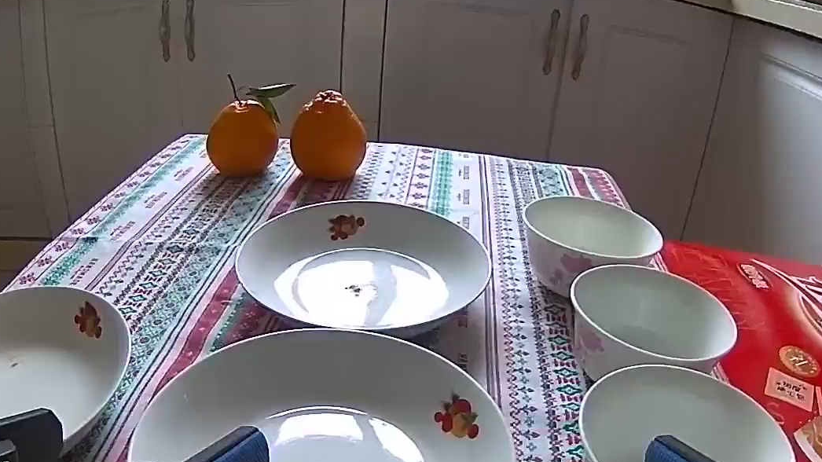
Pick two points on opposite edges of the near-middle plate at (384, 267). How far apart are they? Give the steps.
True size ~ 18.1 cm
Edge pixels: (238, 251), (488, 279)
Size in the image = sqrt((488 - 238)**2 + (279 - 251)**2) = 252 px
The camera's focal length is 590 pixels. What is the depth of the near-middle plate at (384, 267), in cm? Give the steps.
Depth = focal length * true size / size in the image = 590 * 18.1 / 252 = 42.4 cm
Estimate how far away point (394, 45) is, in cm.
112.6
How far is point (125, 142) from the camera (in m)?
1.189
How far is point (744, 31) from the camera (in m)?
1.046
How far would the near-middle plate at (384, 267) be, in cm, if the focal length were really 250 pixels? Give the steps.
Depth = focal length * true size / size in the image = 250 * 18.1 / 252 = 18.0 cm
